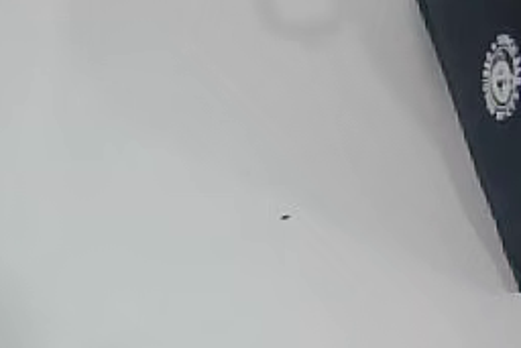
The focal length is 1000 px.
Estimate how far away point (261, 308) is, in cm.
41.4
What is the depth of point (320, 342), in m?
0.403
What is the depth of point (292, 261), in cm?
42.8
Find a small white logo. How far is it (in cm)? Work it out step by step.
Pixel: (505, 70)
Edge pixels: (502, 35), (502, 119)
Apparent span = 119 - 35 = 84 px
Real span ≈ 3.3 cm
Distance = focal length · real span / apparent span = 1000 · 3.3 / 84 = 39.3 cm
